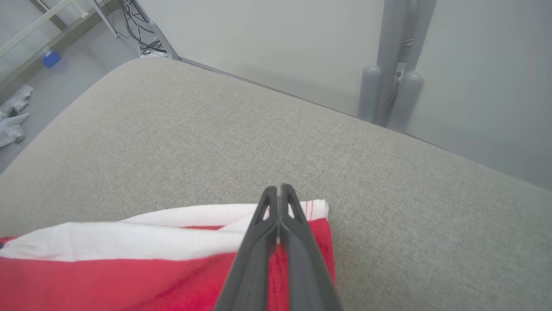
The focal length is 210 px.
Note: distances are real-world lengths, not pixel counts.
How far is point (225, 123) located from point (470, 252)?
0.300m

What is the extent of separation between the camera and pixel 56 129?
0.418m

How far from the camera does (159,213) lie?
0.742ft

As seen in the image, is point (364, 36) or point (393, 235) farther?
point (364, 36)

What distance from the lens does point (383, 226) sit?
189 mm

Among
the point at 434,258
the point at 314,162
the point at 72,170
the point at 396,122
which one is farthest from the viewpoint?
the point at 396,122

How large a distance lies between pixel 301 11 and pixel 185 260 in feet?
1.478

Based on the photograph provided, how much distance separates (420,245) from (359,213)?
54mm

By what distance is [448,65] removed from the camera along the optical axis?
1.017 feet

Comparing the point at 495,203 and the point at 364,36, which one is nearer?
the point at 495,203

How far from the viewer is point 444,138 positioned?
15.88 inches

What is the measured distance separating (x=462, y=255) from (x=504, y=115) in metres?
0.274

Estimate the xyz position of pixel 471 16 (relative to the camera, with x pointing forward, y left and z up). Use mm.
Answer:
(251, -250, 175)

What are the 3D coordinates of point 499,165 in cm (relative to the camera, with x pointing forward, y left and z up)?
(36.1, -40.4, -1.9)

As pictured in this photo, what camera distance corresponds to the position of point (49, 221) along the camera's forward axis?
270 millimetres

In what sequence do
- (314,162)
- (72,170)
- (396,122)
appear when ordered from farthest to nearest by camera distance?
(396,122)
(72,170)
(314,162)

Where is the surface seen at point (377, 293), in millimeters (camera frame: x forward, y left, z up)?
(161, -81, -108)

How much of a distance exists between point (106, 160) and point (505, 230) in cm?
47.3

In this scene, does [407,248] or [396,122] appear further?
[396,122]

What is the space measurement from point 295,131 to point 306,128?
15 mm

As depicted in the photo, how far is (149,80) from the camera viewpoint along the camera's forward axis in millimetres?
439

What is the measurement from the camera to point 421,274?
16.3 cm

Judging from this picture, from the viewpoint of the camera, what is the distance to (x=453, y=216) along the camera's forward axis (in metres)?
0.184
